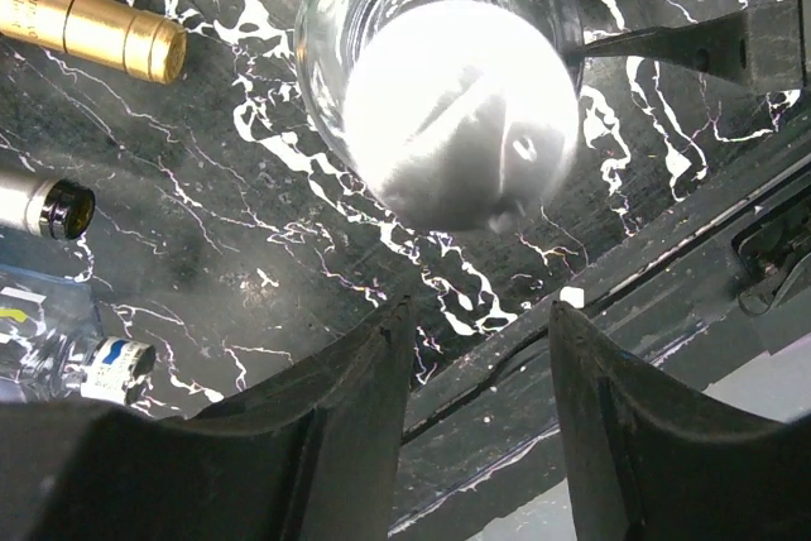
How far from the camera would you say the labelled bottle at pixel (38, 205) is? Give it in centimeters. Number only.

24.3

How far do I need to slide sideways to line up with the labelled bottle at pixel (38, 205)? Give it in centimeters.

left by 20.0

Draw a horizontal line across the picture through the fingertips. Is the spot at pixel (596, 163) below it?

no

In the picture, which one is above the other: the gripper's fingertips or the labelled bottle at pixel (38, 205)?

the labelled bottle at pixel (38, 205)

